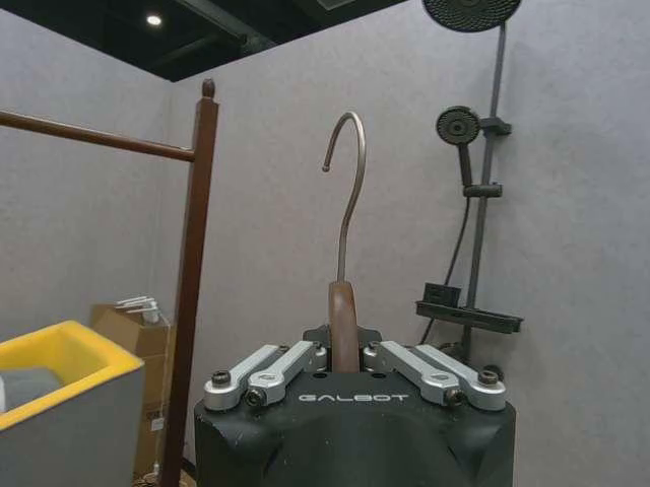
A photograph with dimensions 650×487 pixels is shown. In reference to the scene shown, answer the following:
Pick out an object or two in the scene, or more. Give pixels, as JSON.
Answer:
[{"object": "metal hook", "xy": [361, 166]}]

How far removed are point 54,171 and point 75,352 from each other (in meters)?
0.95

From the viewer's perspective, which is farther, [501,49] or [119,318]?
[119,318]

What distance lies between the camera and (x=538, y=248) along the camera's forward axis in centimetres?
108.5

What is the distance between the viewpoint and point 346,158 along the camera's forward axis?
60.49 inches

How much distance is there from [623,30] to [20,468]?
2.13 metres

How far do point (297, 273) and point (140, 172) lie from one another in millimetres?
1322

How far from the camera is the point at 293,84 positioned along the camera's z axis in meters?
1.77

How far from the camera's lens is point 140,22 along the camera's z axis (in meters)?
4.46

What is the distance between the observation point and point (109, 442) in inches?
57.65

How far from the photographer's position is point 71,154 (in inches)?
82.40

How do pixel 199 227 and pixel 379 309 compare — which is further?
pixel 379 309

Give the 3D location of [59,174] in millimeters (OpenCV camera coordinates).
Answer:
(-1361, -380, 2059)

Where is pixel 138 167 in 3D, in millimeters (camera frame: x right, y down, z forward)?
(-1078, -468, 2350)

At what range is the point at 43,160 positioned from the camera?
2.00 meters

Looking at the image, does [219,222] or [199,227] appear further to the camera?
[219,222]

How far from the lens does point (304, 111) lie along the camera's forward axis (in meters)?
1.71

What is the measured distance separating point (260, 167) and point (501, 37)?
111.2 centimetres
